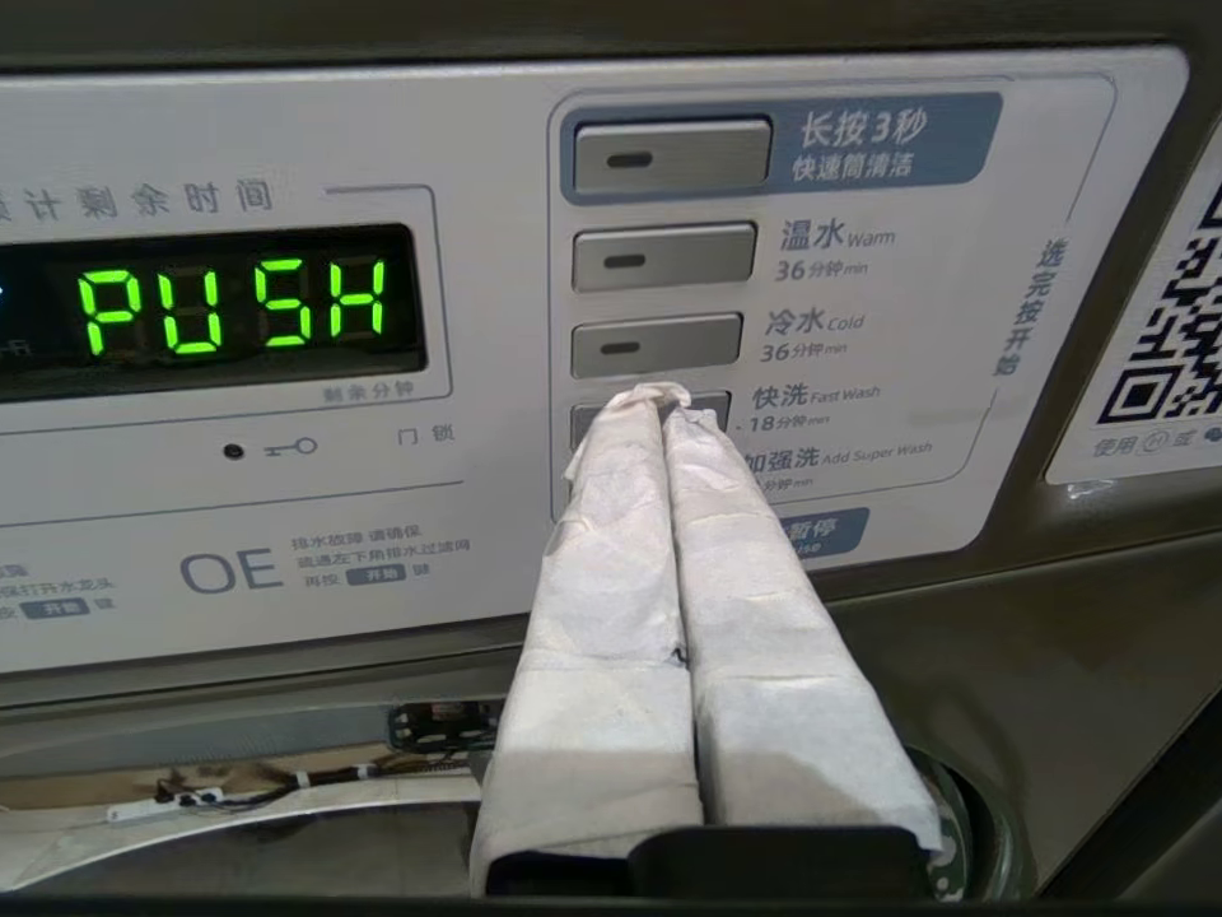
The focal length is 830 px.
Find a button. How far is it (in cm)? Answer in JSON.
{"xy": [670, 256], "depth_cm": 11.4}
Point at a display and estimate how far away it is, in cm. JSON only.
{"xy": [54, 320], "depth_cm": 11.0}
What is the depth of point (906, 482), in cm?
16.1
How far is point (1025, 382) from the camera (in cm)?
15.1
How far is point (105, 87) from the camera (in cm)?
9.1
